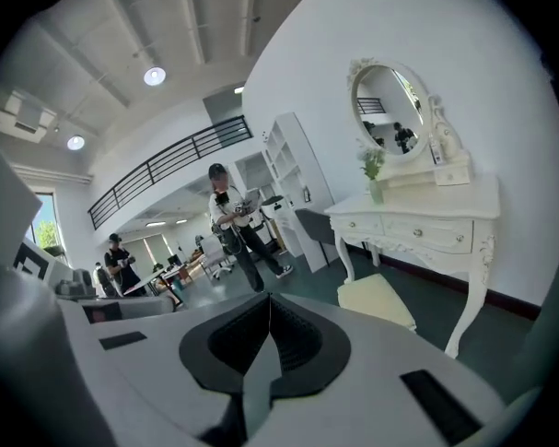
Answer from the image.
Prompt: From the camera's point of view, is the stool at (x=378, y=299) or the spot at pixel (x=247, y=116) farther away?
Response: spot at pixel (x=247, y=116)

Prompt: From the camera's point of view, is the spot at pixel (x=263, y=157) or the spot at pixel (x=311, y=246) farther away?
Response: spot at pixel (x=263, y=157)

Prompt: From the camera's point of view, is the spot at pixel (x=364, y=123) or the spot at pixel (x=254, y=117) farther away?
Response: spot at pixel (x=254, y=117)

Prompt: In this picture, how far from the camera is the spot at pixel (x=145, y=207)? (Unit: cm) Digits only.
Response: 309

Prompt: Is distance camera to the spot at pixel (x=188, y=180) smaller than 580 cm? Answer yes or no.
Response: yes

